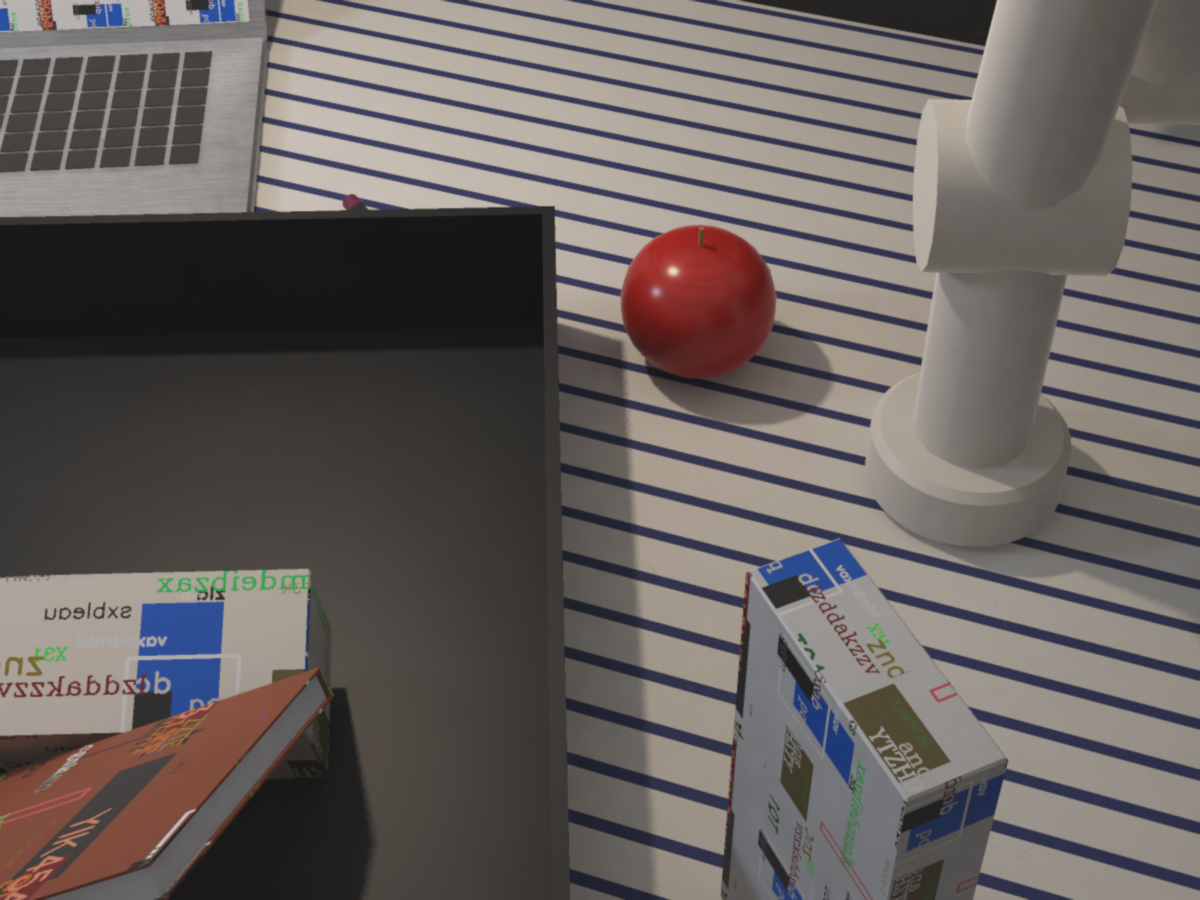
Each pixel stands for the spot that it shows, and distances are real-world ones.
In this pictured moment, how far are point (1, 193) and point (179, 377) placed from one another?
7.15 inches

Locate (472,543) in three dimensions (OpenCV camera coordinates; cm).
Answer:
(-5.8, 4.2, 85.6)

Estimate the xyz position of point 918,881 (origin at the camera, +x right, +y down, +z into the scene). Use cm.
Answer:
(9.6, 13.1, 57.0)

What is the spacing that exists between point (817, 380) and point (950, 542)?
4.90 inches

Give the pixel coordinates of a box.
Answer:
[849, 748]

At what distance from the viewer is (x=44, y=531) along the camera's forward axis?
0.861 m

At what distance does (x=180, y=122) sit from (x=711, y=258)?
1.161 ft

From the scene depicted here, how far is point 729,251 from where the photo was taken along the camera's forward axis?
900mm

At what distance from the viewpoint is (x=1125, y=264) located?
1.000 metres

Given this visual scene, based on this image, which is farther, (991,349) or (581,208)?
(581,208)

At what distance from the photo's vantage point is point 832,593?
58.8 centimetres

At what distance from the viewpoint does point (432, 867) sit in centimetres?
73.5

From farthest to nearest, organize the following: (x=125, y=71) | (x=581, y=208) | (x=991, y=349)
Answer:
1. (x=125, y=71)
2. (x=581, y=208)
3. (x=991, y=349)

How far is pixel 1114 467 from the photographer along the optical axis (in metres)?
0.893

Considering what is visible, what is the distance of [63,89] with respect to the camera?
3.594 ft

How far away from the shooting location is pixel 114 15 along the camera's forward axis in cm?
112.6

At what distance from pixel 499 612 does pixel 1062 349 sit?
1.078ft

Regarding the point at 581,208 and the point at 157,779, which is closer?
the point at 157,779
